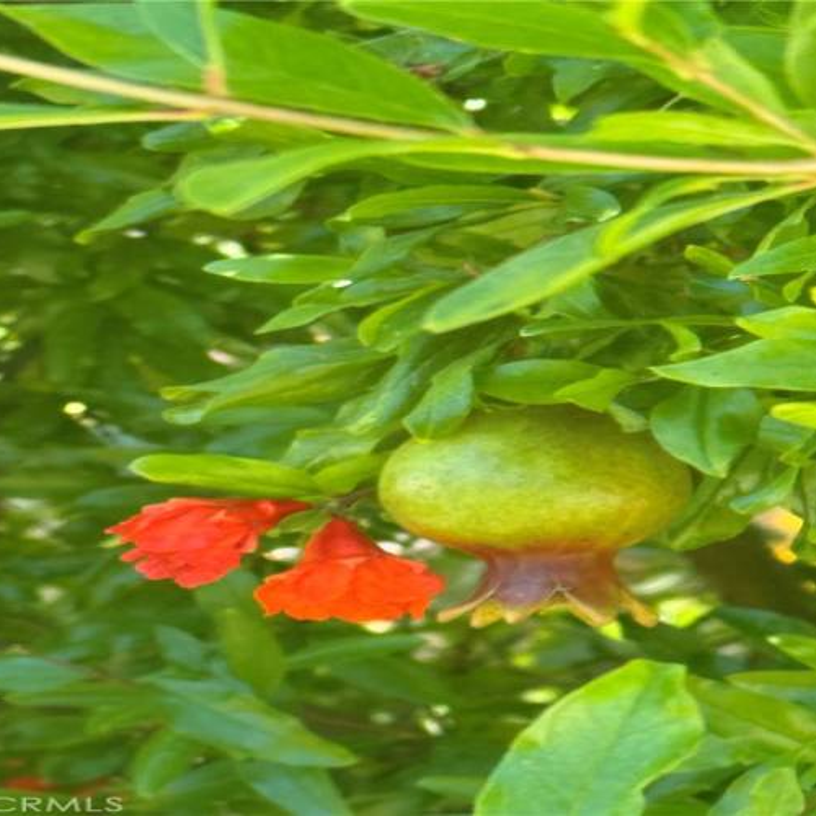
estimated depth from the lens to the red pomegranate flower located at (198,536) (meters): 0.709
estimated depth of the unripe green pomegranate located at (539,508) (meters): 0.655
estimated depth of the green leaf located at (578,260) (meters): 0.523
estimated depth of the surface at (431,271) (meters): 0.690
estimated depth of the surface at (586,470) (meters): 0.660
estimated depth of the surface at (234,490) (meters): 0.713
